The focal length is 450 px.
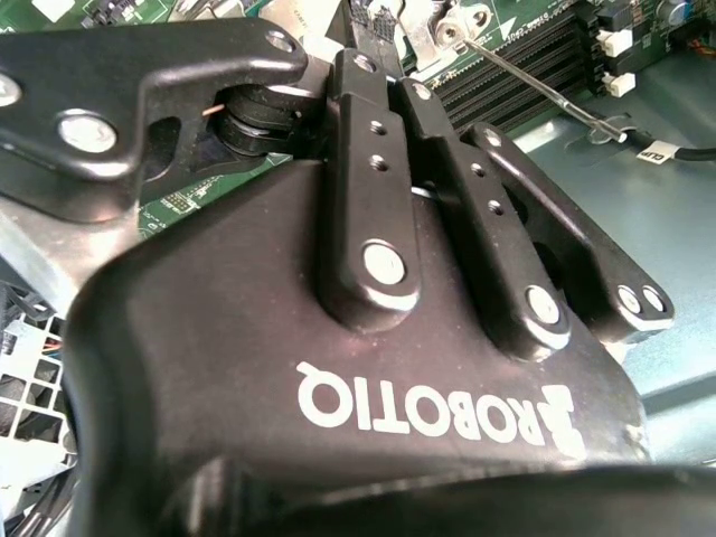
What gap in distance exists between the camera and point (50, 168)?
0.068 meters

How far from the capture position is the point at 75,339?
0.212ft

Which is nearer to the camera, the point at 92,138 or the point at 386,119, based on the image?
the point at 92,138

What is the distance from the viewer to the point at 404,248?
7.9 centimetres

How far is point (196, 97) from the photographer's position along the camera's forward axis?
100mm

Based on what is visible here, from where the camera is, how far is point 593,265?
109mm

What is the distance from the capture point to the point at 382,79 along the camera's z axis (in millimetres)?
127

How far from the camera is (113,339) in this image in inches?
2.41

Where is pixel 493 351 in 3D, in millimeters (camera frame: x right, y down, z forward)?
(26, 17, 83)

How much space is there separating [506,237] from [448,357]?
0.031 metres

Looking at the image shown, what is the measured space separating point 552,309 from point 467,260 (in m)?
0.019

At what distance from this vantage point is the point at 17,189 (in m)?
0.071

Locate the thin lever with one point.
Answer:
(526, 77)

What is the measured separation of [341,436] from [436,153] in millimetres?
75

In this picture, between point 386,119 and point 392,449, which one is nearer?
point 392,449

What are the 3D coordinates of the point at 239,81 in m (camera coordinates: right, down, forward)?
(-0.028, -0.044, 0.107)

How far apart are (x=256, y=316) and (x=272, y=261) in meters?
0.011

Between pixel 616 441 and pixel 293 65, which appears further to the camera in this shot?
pixel 293 65
